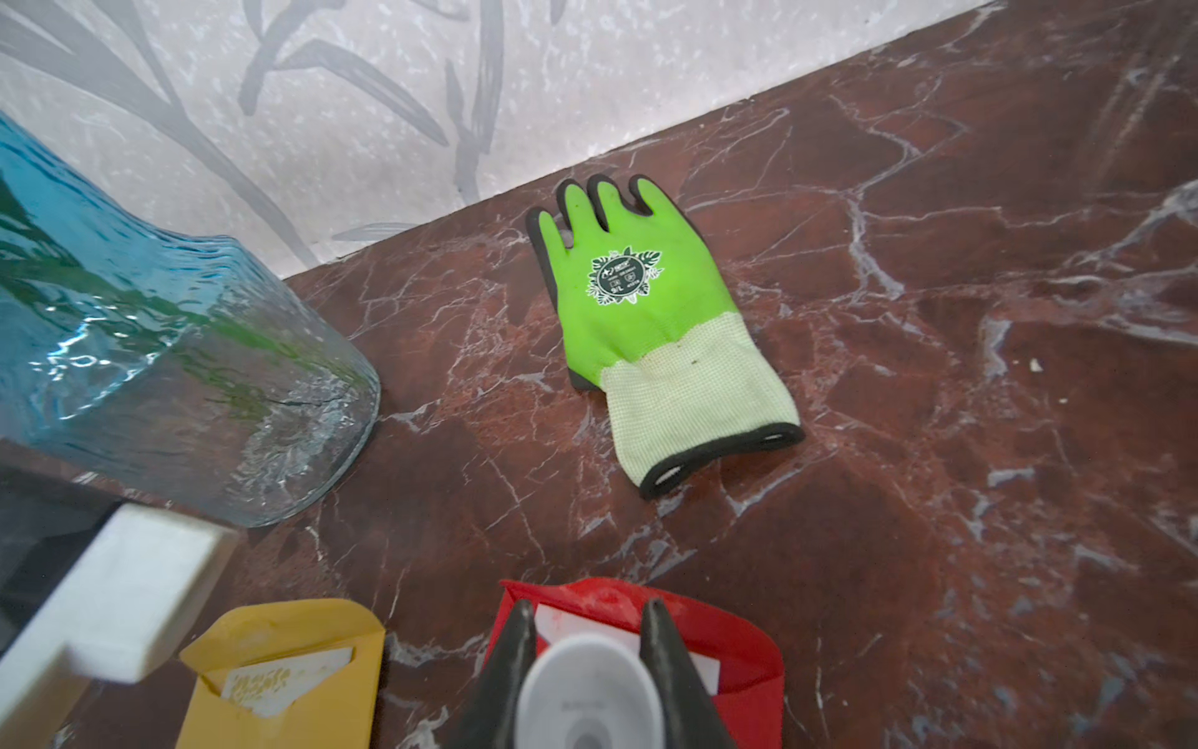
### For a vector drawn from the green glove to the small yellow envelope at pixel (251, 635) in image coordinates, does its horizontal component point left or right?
Left

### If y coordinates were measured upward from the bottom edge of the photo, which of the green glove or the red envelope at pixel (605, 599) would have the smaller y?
The red envelope

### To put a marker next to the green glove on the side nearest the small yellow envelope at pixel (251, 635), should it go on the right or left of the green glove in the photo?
Left

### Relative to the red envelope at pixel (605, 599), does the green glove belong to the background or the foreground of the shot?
The background

